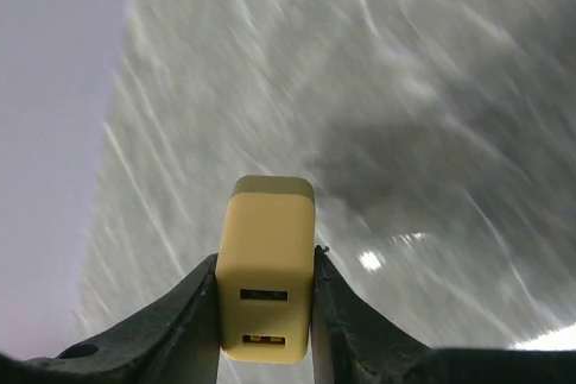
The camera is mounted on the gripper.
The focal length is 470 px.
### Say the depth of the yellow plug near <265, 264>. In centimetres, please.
12.4 cm

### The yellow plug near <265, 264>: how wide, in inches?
1.0 in

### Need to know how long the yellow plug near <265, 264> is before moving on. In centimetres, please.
5.5 cm

